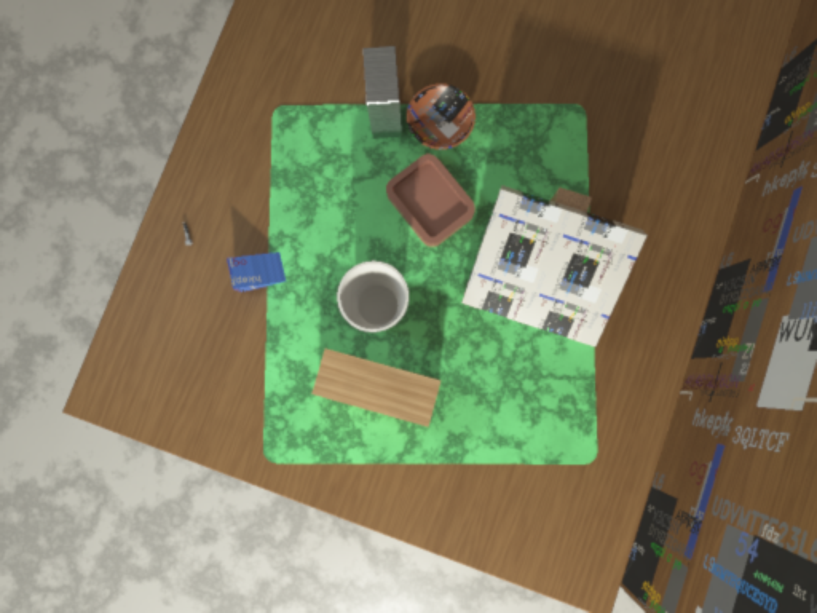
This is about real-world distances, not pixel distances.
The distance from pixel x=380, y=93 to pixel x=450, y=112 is 5 inches.
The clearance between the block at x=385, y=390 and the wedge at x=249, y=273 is 4 inches.
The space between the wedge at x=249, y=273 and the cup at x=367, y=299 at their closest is 4 inches.
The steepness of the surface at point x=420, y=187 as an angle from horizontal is 0 deg.
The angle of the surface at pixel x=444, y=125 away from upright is 90 deg.
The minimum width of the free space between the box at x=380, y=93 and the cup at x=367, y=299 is 7 inches.
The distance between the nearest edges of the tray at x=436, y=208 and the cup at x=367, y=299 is 3 inches.
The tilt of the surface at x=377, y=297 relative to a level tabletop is 0 deg.
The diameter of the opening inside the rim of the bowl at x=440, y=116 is 3 inches.
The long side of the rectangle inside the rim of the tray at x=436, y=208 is 3 inches.
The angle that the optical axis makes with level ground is 83 deg.
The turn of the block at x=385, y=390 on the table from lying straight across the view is 16 deg.
